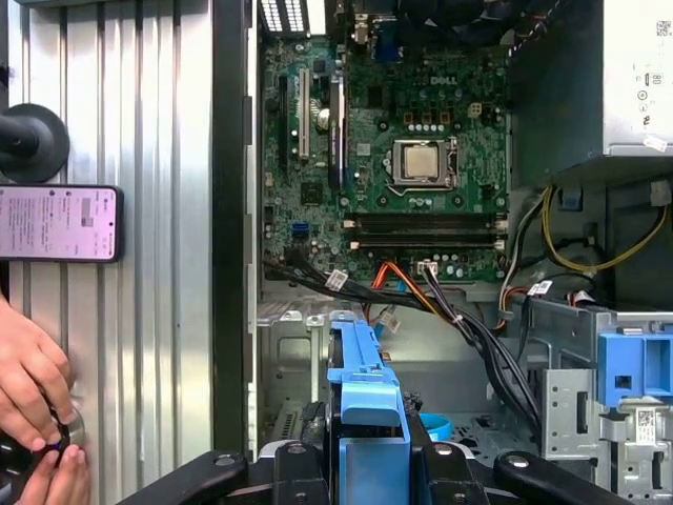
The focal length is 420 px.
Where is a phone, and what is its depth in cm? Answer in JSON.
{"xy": [68, 223], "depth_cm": 42.2}
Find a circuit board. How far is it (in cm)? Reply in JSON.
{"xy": [435, 105], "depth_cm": 41.6}
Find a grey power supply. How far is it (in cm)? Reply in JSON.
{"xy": [592, 81], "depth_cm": 28.7}
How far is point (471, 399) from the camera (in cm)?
43.6
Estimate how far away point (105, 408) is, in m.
0.438
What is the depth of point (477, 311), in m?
0.427
